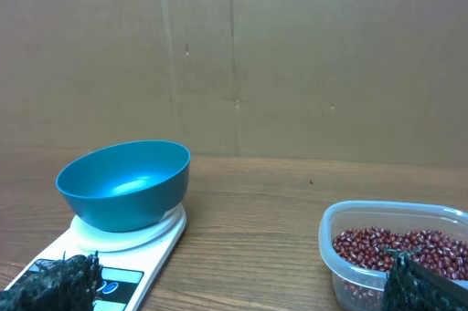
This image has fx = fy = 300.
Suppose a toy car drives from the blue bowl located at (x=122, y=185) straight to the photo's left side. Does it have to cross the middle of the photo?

No

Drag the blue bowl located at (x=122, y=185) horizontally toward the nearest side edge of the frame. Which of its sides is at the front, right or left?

Left

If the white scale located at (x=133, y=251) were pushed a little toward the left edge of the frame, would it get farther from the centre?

Yes

